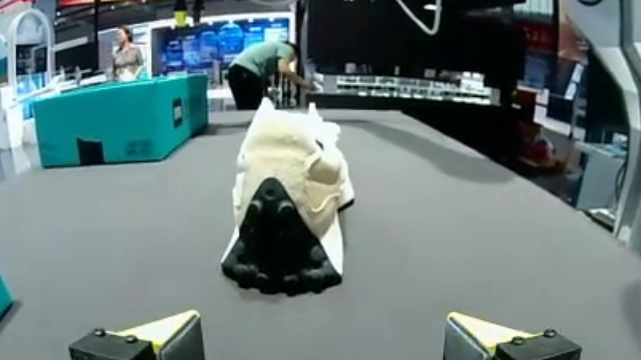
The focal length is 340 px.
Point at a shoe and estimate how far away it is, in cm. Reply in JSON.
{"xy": [292, 190], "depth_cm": 21.2}
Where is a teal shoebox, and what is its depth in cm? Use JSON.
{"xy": [112, 123], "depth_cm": 48.5}
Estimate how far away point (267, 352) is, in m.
0.177
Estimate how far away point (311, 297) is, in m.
0.229
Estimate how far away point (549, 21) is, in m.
3.484
